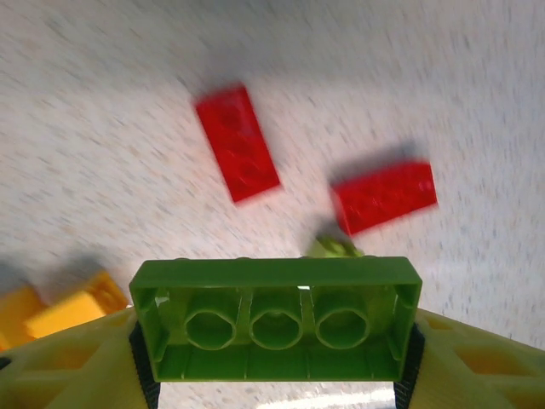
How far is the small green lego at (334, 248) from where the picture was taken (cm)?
22.3cm, roughly.
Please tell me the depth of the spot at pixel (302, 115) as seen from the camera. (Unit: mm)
Somewhere near 214mm.
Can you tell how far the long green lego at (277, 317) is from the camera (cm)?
Somewhere near 8.2cm.
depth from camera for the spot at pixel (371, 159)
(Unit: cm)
Its depth is about 22.8cm.
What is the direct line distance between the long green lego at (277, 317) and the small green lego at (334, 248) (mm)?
~147mm
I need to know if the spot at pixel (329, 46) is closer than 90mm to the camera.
No
